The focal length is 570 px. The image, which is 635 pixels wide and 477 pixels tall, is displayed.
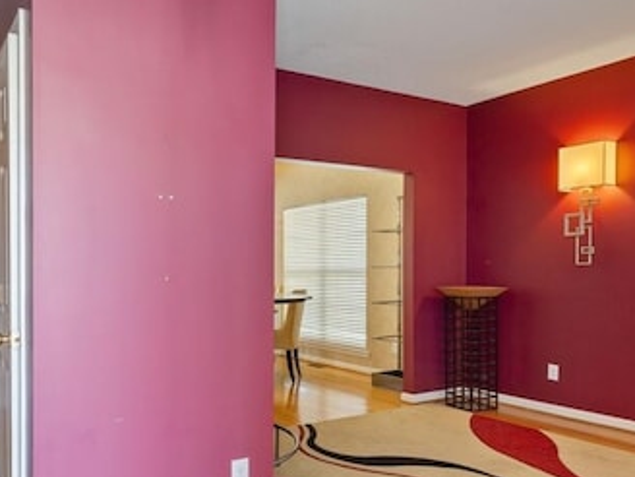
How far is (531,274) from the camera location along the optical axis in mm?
5146

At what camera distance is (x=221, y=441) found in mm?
2154

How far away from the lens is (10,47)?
1915 mm

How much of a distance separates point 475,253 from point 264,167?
143 inches

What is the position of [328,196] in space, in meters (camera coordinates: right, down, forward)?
(0.08, -0.49, 7.19)

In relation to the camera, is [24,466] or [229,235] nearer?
[24,466]

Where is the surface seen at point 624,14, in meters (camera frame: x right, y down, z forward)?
(1.78, -1.31, 3.92)

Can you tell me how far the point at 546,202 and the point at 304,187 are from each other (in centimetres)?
322

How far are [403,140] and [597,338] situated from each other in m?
2.16

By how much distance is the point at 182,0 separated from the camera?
216 cm

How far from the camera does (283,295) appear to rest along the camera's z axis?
7491 mm

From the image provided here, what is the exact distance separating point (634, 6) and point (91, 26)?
3.24 metres

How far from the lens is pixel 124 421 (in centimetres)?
192

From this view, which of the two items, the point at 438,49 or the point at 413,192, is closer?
the point at 438,49

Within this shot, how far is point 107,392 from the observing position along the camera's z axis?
6.19ft

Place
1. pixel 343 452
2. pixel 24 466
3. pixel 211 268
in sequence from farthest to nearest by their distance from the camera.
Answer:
pixel 343 452 → pixel 211 268 → pixel 24 466

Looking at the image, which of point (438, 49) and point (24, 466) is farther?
point (438, 49)

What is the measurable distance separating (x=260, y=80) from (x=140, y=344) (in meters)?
1.17

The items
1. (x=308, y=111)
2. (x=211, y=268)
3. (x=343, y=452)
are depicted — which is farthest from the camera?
(x=308, y=111)

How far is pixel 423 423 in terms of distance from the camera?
4443 millimetres

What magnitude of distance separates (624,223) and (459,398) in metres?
1.86

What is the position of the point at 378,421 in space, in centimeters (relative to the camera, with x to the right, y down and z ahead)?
(44, 142, 445)

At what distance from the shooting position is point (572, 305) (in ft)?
16.0
